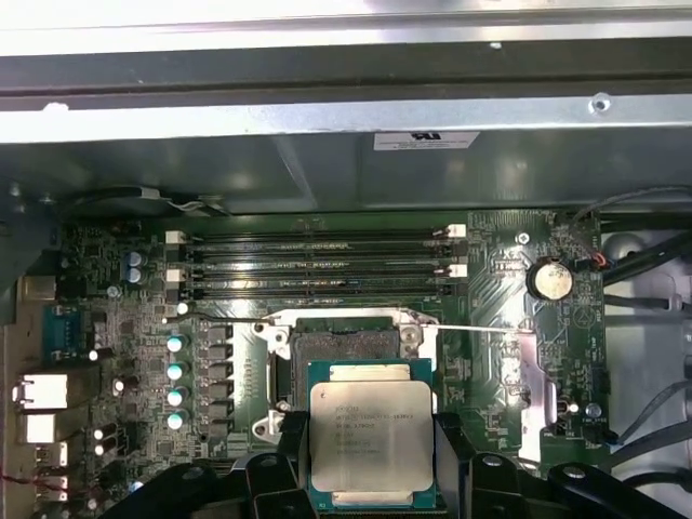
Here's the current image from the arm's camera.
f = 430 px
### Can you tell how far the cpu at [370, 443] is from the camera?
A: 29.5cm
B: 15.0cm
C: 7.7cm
B

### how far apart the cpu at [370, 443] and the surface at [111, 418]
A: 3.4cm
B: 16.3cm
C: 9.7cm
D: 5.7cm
B

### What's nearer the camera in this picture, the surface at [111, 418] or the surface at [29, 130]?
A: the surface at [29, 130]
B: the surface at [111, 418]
A

